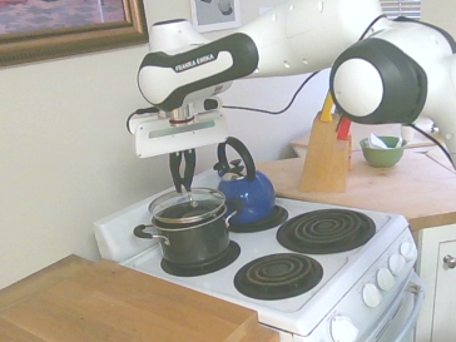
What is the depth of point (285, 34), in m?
0.696
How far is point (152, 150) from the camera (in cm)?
99.8
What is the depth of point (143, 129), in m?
0.970
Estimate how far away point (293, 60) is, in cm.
71.4
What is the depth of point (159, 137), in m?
0.993
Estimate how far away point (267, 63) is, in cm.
72.4
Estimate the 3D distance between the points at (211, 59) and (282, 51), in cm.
11.1
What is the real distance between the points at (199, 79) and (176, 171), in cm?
31.9
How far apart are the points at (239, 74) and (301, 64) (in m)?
0.091
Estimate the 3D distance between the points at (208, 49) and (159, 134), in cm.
29.7
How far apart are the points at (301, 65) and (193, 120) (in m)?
0.355
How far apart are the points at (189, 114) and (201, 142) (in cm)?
8.0
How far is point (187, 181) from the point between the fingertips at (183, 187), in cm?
2.2
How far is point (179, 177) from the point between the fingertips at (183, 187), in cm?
3.4
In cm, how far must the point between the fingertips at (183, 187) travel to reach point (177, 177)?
3.7
